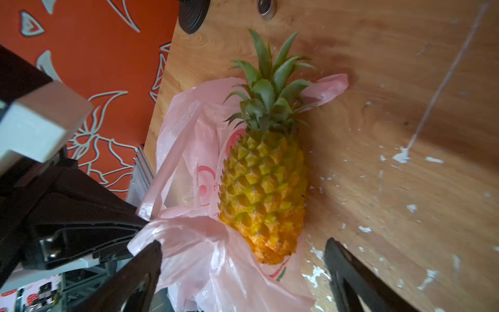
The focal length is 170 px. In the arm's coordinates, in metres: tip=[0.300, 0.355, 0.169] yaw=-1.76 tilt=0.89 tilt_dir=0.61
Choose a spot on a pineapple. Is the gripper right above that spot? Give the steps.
Pineapple: at (264, 176)
Where the gripper would land: (328, 209)
Gap right in the image ≈ -0.030 m
Gap up in the image ≈ 0.037 m
Image right, in the arm's axes = (cos(yaw), sin(yaw)) = (cos(-1.76), sin(-1.76)) = (-0.188, -0.982)
Image up, in the arm's axes = (-sin(yaw), cos(yaw)) = (0.982, -0.188)
Move = gap right · image right + gap up · image up = -0.030 · (-0.188, -0.982) + 0.037 · (0.982, -0.188) = (0.042, 0.023) m
Target = tip + move = (0.300, 0.355) + (0.042, 0.023) = (0.342, 0.378) m
Distance to move = √(0.042² + 0.023²) = 0.048 m
Lined up (within 0.02 m)? 0.048 ≥ 0.02, so no
